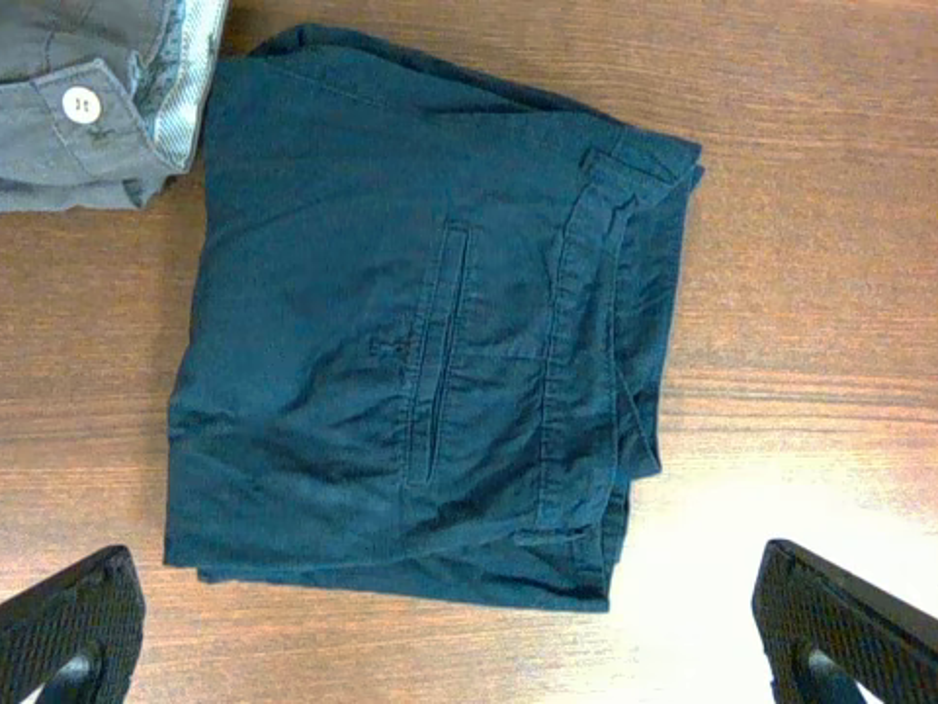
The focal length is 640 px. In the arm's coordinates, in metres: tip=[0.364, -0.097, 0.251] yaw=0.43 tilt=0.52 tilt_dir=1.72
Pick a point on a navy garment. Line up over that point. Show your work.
Navy garment: pixel (419, 390)
Going straight down, the gripper lands at: (379, 439)
Error right in the image ~ 0.020 m
Error up in the image ~ 0.025 m
Image right, in the arm's axes = (cos(yaw), sin(yaw)) = (cos(0.43), sin(0.43)) = (0.909, 0.417)
Image up, in the arm's axes = (-sin(yaw), cos(yaw)) = (-0.417, 0.909)
Move = error right * image right + error up * image up = 0.020 * (0.909, 0.417) + 0.025 * (-0.417, 0.909) = (0.008, 0.031) m
Target = tip + move = (0.364, -0.097) + (0.008, 0.031) = (0.372, -0.066) m
Distance to move = sqrt(0.008**2 + 0.031**2) = 0.032 m
Lined up to begin with (within 0.02 m)? 0.032 >= 0.02, so no
